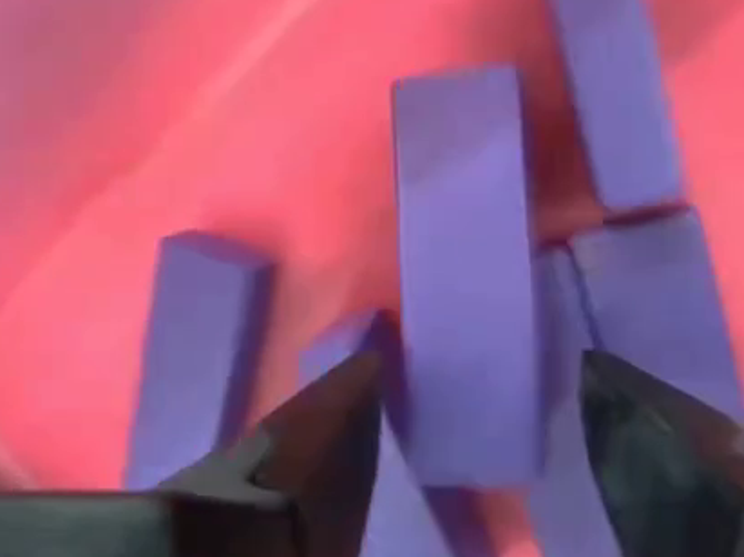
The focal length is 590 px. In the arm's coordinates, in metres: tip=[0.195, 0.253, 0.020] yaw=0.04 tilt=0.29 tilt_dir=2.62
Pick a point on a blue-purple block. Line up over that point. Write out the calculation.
Blue-purple block: at (462, 272)
Going straight down, the gripper lands at: (487, 378)
Gap right in the image ≈ -0.004 m
Gap up in the image ≈ 0.020 m
Image right, in the arm's axes = (cos(yaw), sin(yaw)) = (cos(0.04), sin(0.04)) = (0.999, 0.040)
Image up, in the arm's axes = (-sin(yaw), cos(yaw)) = (-0.040, 0.999)
Move = gap right × image right + gap up × image up = -0.004 × (0.999, 0.040) + 0.020 × (-0.040, 0.999) = (-0.005, 0.020) m
New position = tip + move = (0.195, 0.253) + (-0.005, 0.020) = (0.190, 0.273) m
Length of the move = √((-0.005)² + 0.020²) = 0.021 m
Lined up to begin with (within 0.02 m)? 0.021 ≥ 0.02, so no
